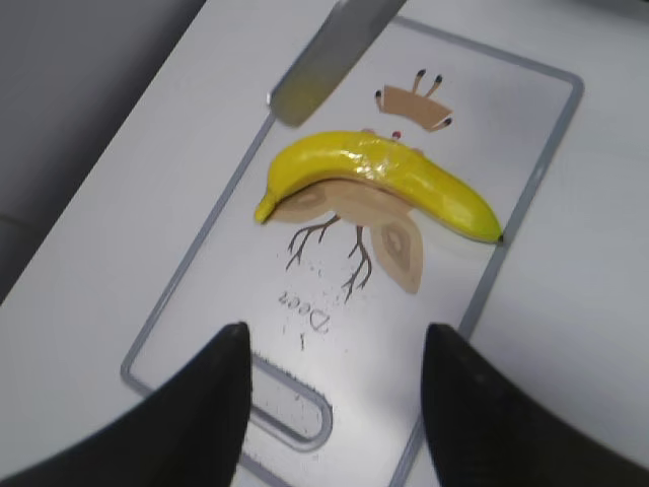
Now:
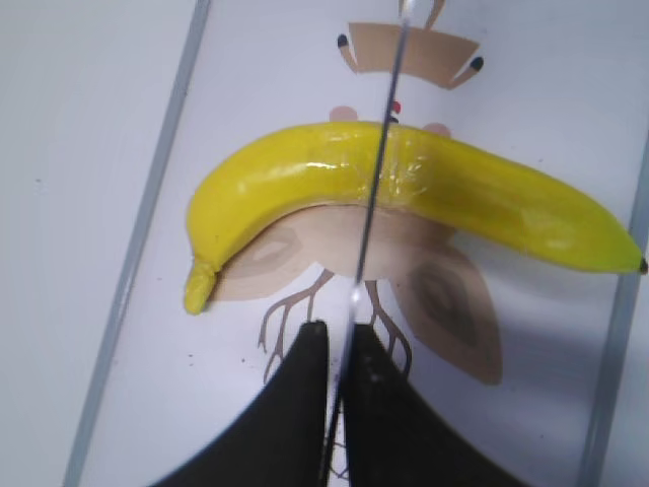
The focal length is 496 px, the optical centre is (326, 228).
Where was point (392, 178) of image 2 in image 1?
[384, 168]
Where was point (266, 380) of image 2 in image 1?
[287, 270]
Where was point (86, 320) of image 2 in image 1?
[193, 216]
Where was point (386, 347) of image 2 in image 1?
[359, 263]
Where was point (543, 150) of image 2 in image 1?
[471, 175]
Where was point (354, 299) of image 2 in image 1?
[347, 234]
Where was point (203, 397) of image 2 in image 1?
[249, 271]
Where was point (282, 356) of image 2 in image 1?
[299, 258]
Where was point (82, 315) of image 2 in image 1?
[191, 213]
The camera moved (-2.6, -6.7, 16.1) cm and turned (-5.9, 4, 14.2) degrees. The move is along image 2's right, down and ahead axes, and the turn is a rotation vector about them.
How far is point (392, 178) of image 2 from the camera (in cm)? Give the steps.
Match in image 1: (384, 168)
Lens distortion: small
With the camera's turn undone = (384, 168) rotated by (5.9, -4, -14.2) degrees = (327, 108)
Shift in y = 108 − 178 = -70 px
Pixels from centre = 108 − 228 = -120 px
Depth = (focal length × move down − pixels from centre × move ahead) / shift = (496 × (-6.7) − (-120) × 16.1) / (-70) = (-3323.2 − (-1932)) / (-70) = -1391.2 / (-70) = 19.9 cm
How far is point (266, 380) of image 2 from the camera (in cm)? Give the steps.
Match in image 1: (287, 270)
Lens distortion: small
With the camera's turn undone = (287, 270) rotated by (5.9, -4, -14.2) degrees = (258, 232)
Shift in y = 232 − 380 = -148 px
Pixels from centre = 232 − 228 = 4 px
Depth = (focal length × move down − pixels from centre × move ahead) / shift = (496 × (-6.7) − 4 × 16.1) / (-148) = (-3323.2 − 64.4) / (-148) = -3387.6 / (-148) = 22.9 cm
